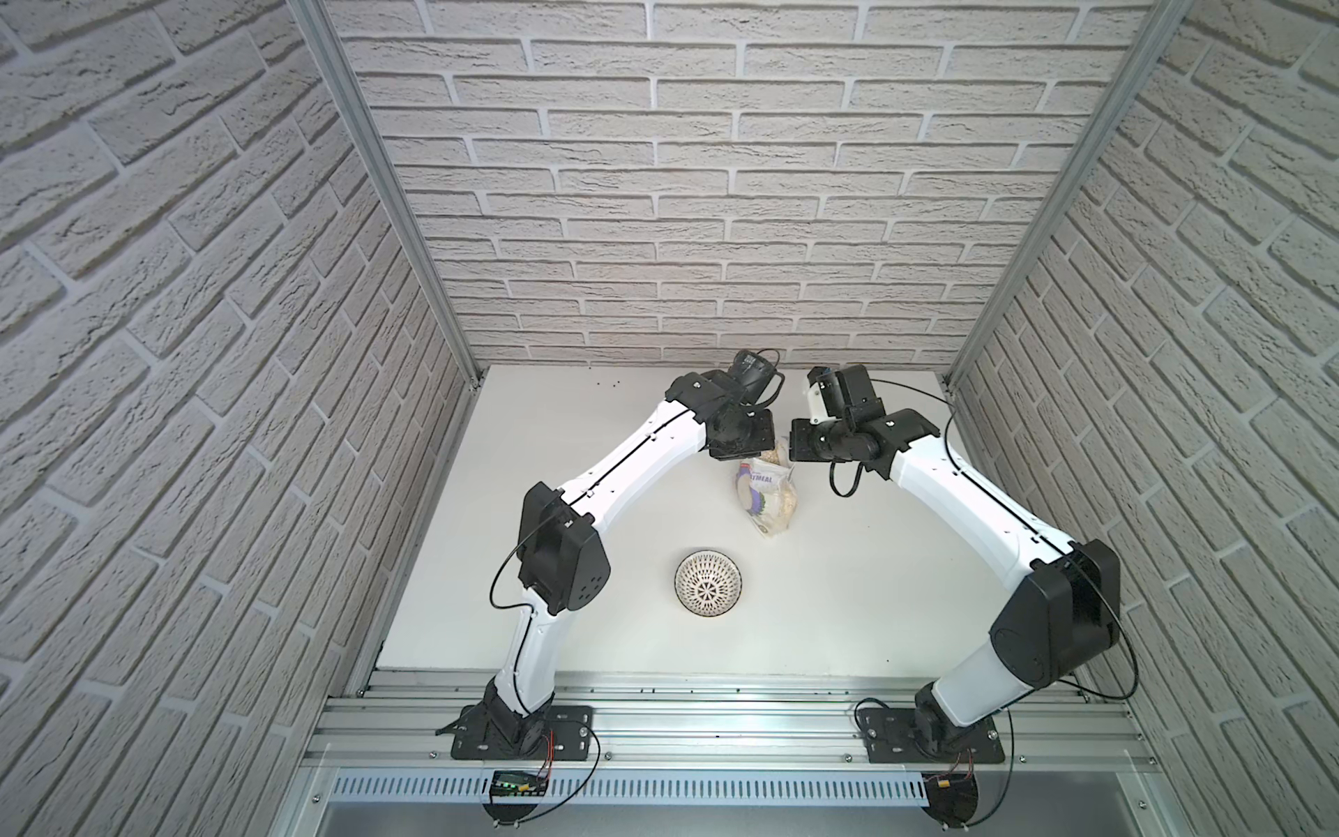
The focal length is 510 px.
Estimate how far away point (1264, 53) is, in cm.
59.2
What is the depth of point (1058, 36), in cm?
74.0
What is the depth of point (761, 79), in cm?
77.7
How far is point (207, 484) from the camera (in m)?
0.570
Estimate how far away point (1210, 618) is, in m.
0.648
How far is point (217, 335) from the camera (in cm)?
57.5
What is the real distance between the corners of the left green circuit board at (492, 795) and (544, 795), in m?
0.072
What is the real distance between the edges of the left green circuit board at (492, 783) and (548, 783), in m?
0.086
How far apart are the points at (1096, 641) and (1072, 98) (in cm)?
82.8
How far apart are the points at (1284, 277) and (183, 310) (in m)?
1.203
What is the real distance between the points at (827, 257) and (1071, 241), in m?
0.418
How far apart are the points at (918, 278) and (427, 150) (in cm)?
96.4
